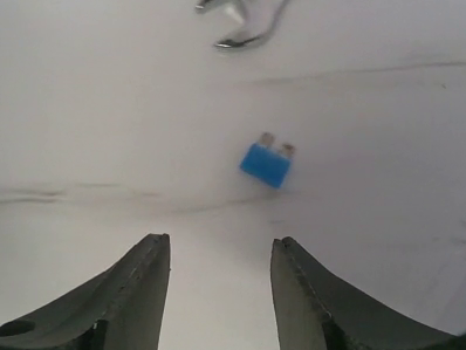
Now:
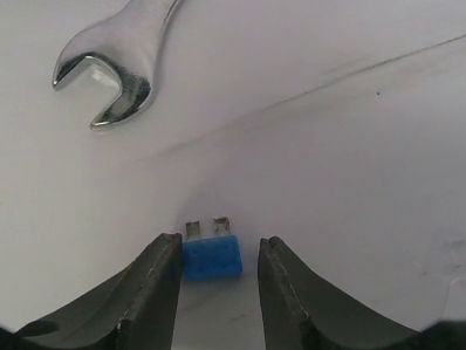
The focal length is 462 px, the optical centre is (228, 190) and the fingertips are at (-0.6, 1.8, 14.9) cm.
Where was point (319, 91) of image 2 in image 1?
[396, 71]
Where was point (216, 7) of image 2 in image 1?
out of view
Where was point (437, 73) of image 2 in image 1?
out of view
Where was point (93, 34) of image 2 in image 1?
out of view
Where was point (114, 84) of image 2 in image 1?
[240, 20]
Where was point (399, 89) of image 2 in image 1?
[463, 88]
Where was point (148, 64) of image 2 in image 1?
[270, 13]
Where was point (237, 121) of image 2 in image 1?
[324, 74]
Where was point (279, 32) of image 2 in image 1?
[379, 16]
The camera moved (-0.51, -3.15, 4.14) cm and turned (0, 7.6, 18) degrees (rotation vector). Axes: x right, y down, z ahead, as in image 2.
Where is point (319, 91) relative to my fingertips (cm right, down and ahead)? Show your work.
Match in image 1: (396, 71)
Lens distortion: small
Corrected for the turn = (396, 71) rotated by (0, -7.6, -18) degrees = (288, 40)
Disparity in y = 40 - 91 = -51 px
Pixels from centre = 40 - 190 = -150 px
Depth = (focal length * move down - pixels from centre * move ahead) / disparity = (462 * (-3.15) - (-150) * 4.14) / (-51) = (-1455.3 - (-621)) / (-51) = -834.3 / (-51) = 16.4 cm
Right of the camera = (x - centre x) * depth / focal length = (319 - 228) * 16.4 / 462 = 3.2 cm
Down from the camera = (y - centre y) * depth / focal length = (91 - 190) * 16.4 / 462 = -3.5 cm
Offset = (right, down, depth) - fingertips = (3.2, -3.5, 16.4) - (-0.6, 1.8, 14.9) = (3.8, -5.3, 1.5) cm
Is that point where the fingertips would close? no
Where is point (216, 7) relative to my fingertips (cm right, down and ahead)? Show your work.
Match in image 1: out of view, so can't triangulate
Estimated depth: about 15.7 cm
Right of the camera = (x - centre x) * depth / focal length = (216 - 228) * 15.7 / 462 = -0.4 cm
Down from the camera = (y - centre y) * depth / focal length = (7 - 190) * 15.7 / 462 = -6.2 cm
Offset = (right, down, depth) - fingertips = (-0.4, -6.2, 15.7) - (-0.6, 1.8, 14.9) = (0.2, -8.0, 0.8) cm
Is that point where the fingertips would close? no
